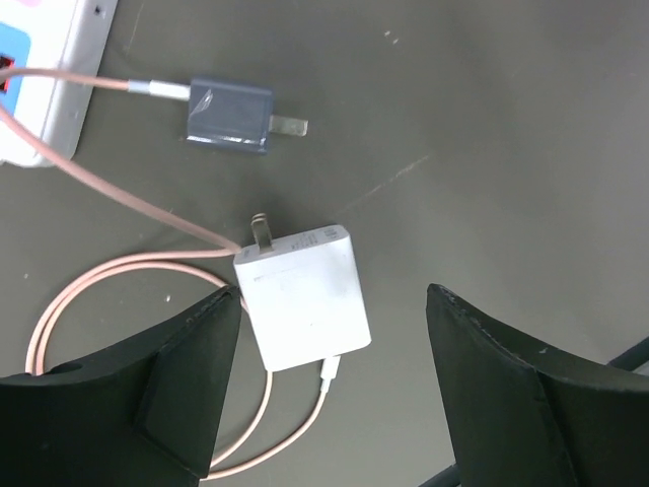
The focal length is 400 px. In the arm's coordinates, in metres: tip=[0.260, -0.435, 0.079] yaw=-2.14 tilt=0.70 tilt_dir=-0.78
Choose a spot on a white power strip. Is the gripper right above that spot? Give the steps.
White power strip: pixel (57, 35)
Where the gripper would land: (321, 274)
Gap right in the picture: about -0.096 m
Gap up in the picture: about 0.096 m
Picture right, in the arm's axes = (cos(yaw), sin(yaw)) = (cos(-2.14), sin(-2.14)) = (-0.539, -0.842)
Picture up, in the arm's axes = (-sin(yaw), cos(yaw)) = (0.842, -0.539)
Move = gap right * picture right + gap up * picture up = -0.096 * (-0.539, -0.842) + 0.096 * (0.842, -0.539) = (0.133, 0.029) m
New position = tip + move = (0.260, -0.435) + (0.133, 0.029) = (0.393, -0.406) m
Distance to move = sqrt(0.133^2 + 0.029^2) = 0.136 m
Lined up (within 0.02 m)? 0.136 >= 0.02, so no
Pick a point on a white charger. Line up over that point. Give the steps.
White charger: pixel (298, 279)
Where the gripper would land: (321, 274)
Gap right in the picture: about -0.010 m
Gap up in the picture: about -0.001 m
Picture right, in the arm's axes = (cos(yaw), sin(yaw)) = (cos(-2.14), sin(-2.14)) = (-0.539, -0.842)
Picture up, in the arm's axes = (-sin(yaw), cos(yaw)) = (0.842, -0.539)
Move = gap right * picture right + gap up * picture up = -0.010 * (-0.539, -0.842) + (-0.001) * (0.842, -0.539) = (0.005, 0.009) m
New position = tip + move = (0.260, -0.435) + (0.005, 0.009) = (0.265, -0.426) m
Distance to move = sqrt(0.005^2 + 0.009^2) = 0.010 m
Lined up before the move (within 0.02 m)? 0.010 < 0.02, so yes
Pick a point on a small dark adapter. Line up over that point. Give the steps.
Small dark adapter: pixel (230, 114)
Where the gripper would land: (321, 274)
Gap right in the picture: about -0.036 m
Gap up in the picture: about 0.069 m
Picture right, in the arm's axes = (cos(yaw), sin(yaw)) = (cos(-2.14), sin(-2.14)) = (-0.539, -0.842)
Picture up, in the arm's axes = (-sin(yaw), cos(yaw)) = (0.842, -0.539)
Move = gap right * picture right + gap up * picture up = -0.036 * (-0.539, -0.842) + 0.069 * (0.842, -0.539) = (0.078, -0.007) m
New position = tip + move = (0.260, -0.435) + (0.078, -0.007) = (0.338, -0.442) m
Distance to move = sqrt(0.078^2 + (-0.007)^2) = 0.078 m
Lined up before the move (within 0.02 m)? 0.078 >= 0.02, so no
